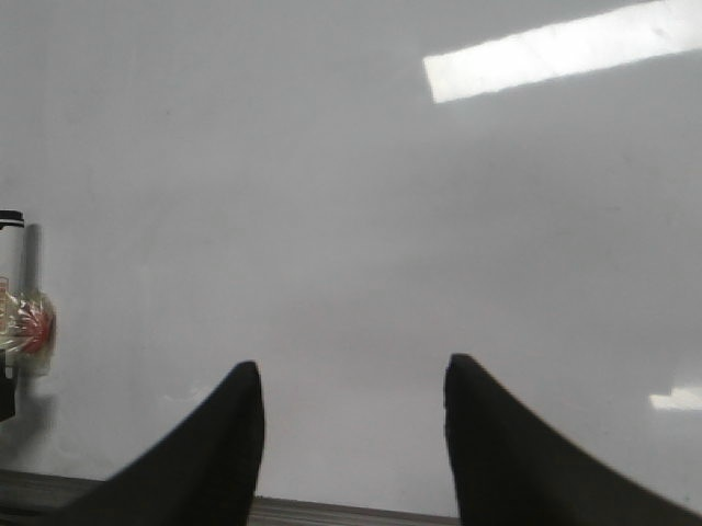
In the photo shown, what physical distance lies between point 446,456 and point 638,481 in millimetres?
79

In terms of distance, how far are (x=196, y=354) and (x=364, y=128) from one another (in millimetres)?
155

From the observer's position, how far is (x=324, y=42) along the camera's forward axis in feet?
0.918

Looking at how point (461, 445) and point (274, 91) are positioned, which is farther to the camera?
point (274, 91)

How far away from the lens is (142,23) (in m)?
0.319

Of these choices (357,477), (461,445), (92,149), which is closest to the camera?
(461,445)

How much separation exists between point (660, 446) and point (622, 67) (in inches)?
6.30

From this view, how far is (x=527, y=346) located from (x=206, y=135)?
0.202 metres

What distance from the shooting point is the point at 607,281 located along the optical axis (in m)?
0.231

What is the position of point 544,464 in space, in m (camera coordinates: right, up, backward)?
(0.026, -0.029, -0.074)

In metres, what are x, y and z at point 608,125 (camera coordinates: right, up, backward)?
(0.109, 0.054, -0.234)

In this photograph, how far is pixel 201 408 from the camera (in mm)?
91

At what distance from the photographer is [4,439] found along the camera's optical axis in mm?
351

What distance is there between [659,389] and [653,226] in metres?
0.067

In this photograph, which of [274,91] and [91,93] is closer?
[274,91]

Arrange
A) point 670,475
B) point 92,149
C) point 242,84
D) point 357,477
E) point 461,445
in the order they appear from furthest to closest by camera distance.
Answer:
point 92,149 → point 242,84 → point 357,477 → point 670,475 → point 461,445

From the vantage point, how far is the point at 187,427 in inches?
3.34

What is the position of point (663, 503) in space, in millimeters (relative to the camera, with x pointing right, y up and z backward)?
(37, -30, -65)

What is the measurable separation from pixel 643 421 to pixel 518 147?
0.128m

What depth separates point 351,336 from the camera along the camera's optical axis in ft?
0.884

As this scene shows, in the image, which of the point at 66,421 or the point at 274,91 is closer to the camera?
the point at 274,91

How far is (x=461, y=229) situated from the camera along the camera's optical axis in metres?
0.252

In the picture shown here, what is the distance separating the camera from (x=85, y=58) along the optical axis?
33.4cm
